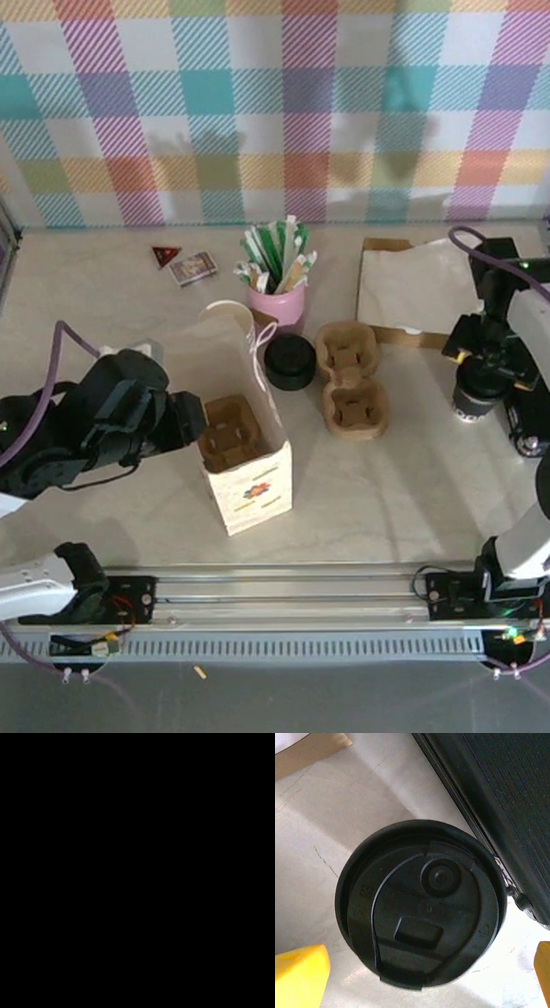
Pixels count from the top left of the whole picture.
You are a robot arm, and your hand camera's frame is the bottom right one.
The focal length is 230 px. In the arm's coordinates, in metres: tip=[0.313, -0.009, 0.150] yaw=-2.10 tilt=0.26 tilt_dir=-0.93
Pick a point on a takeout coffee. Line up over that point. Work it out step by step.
Takeout coffee: pixel (421, 905)
Spot straight below the gripper: (426, 932)
Gap right in the image ≈ -0.003 m
Gap up in the image ≈ 0.015 m
Image right, in the arm's axes = (cos(yaw), sin(yaw)) = (cos(-2.10), sin(-2.10)) = (-0.505, -0.863)
Image up, in the arm's axes = (-sin(yaw), cos(yaw)) = (0.863, -0.505)
Move = gap right × image right + gap up × image up = -0.003 × (-0.505, -0.863) + 0.015 × (0.863, -0.505) = (0.014, -0.005) m
Target = tip + move = (0.313, -0.009) + (0.014, -0.005) = (0.327, -0.014) m
Distance to move = √(0.014² + (-0.005)²) = 0.015 m
Lined up already (within 0.02 m)? 0.015 < 0.02, so yes
